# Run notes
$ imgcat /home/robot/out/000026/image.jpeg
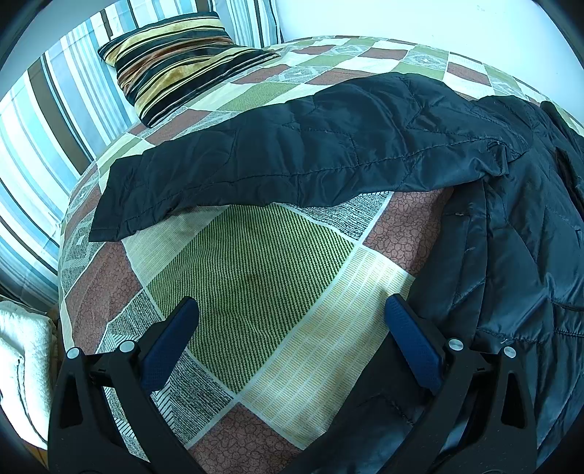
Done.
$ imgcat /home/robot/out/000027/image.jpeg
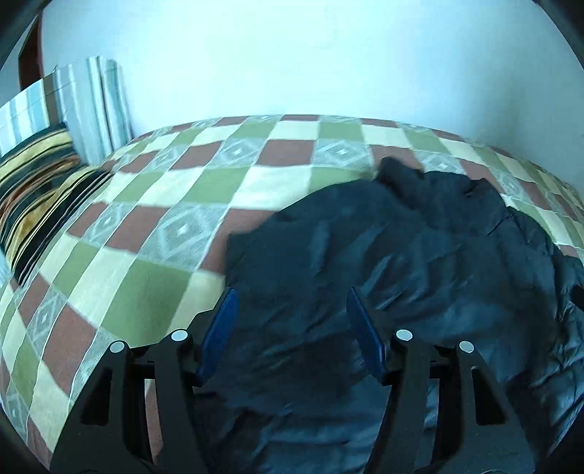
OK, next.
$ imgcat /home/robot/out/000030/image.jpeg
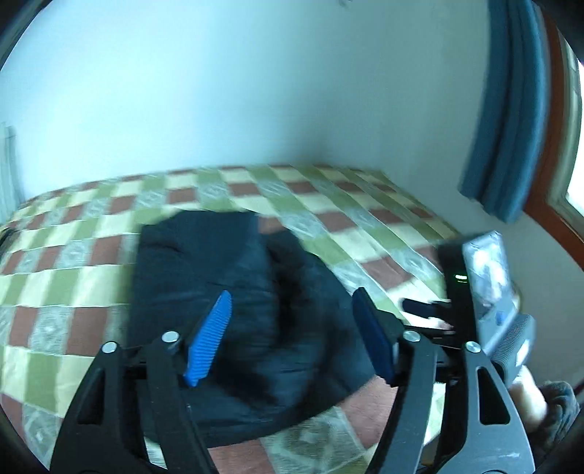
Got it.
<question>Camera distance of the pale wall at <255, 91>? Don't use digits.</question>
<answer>seven hundred eight millimetres</answer>
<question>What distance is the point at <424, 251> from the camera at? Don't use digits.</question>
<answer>five hundred twenty-seven millimetres</answer>
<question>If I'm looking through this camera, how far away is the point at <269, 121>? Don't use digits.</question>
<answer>seven hundred ninety-eight millimetres</answer>
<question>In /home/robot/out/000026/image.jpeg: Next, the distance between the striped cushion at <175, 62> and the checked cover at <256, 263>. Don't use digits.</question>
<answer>five hundred thirty-one millimetres</answer>
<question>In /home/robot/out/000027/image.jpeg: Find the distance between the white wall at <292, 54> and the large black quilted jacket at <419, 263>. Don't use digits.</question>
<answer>five hundred seventy-one millimetres</answer>
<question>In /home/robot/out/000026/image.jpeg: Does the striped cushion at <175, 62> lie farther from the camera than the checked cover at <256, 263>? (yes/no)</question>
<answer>yes</answer>
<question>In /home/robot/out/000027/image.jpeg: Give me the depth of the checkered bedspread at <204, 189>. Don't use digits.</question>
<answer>three hundred twenty millimetres</answer>
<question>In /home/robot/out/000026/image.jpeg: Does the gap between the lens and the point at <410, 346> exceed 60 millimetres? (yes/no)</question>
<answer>yes</answer>
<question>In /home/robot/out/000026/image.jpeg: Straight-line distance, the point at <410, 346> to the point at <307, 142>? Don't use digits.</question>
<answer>one hundred forty-six millimetres</answer>
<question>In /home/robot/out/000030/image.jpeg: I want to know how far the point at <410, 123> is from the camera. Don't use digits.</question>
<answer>eight hundred twenty-two millimetres</answer>
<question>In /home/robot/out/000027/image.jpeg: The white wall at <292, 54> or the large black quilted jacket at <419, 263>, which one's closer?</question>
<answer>the large black quilted jacket</answer>
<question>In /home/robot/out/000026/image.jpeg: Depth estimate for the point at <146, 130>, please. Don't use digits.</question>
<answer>three hundred thirty-seven millimetres</answer>
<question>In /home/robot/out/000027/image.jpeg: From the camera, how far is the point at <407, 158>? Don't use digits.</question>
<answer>three hundred forty-six millimetres</answer>
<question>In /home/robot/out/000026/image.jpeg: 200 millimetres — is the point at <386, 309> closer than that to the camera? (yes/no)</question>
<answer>yes</answer>
